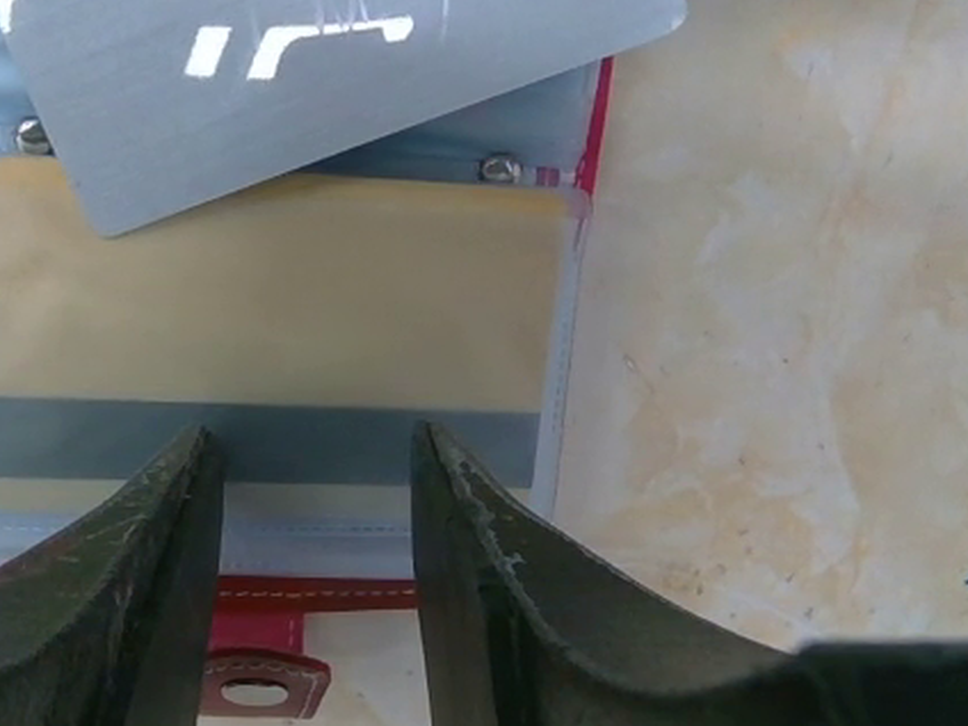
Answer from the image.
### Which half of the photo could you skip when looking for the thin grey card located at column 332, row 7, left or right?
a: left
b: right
b: right

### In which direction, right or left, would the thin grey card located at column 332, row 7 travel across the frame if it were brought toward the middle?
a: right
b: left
a: right

